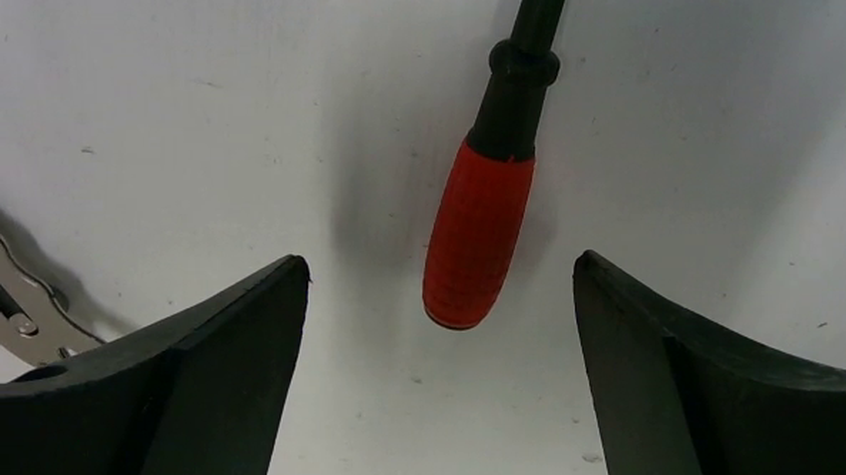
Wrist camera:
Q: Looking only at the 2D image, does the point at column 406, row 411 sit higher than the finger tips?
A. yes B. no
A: B
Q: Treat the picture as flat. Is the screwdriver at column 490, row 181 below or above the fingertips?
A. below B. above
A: B
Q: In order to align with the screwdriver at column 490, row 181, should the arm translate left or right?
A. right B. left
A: A
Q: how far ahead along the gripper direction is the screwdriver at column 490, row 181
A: 7 millimetres
